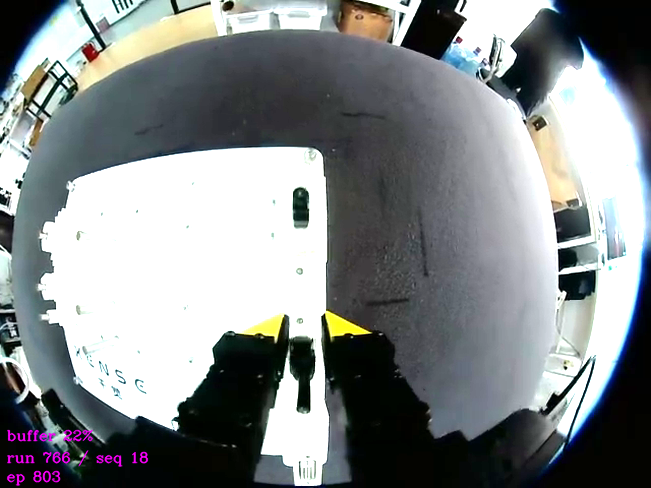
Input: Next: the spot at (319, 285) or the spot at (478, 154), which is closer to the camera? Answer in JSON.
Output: {"result": "spot at (319, 285)"}
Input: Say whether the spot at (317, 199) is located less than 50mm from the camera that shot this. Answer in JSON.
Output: {"result": false}
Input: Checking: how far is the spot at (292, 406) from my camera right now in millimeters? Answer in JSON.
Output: {"result_mm": 119}
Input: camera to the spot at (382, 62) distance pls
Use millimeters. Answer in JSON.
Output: {"result_mm": 191}
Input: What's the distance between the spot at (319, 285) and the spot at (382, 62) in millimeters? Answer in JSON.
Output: {"result_mm": 266}
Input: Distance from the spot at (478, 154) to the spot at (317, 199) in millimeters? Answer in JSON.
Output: {"result_mm": 215}
